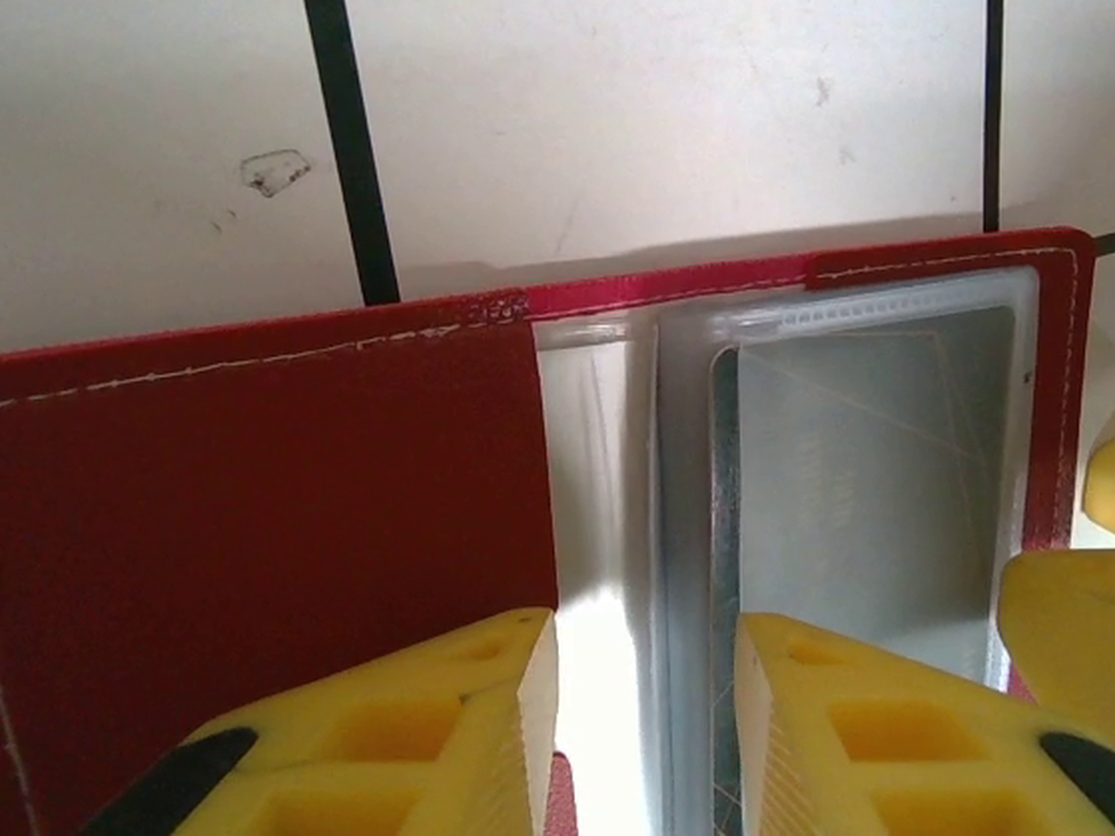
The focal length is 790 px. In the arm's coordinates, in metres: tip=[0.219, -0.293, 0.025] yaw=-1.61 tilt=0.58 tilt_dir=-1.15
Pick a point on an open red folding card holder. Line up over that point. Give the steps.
Open red folding card holder: pixel (282, 479)
Where the gripper would land: (589, 594)
Error right in the picture ≈ -0.037 m
Error up in the picture ≈ 0.028 m
Picture right, in the arm's axes = (cos(yaw), sin(yaw)) = (cos(-1.61), sin(-1.61)) = (-0.039, -0.999)
Picture up, in the arm's axes = (-sin(yaw), cos(yaw)) = (0.999, -0.039)
Move = error right × picture right + error up × picture up = -0.037 × (-0.039, -0.999) + 0.028 × (0.999, -0.039) = (0.029, 0.036) m
Goal = tip + move = (0.219, -0.293) + (0.029, 0.036) = (0.248, -0.257) m
Distance to move = √(0.029² + 0.036²) = 0.046 m
Lined up before moving (within 0.02 m)? 0.046 ≥ 0.02, so no
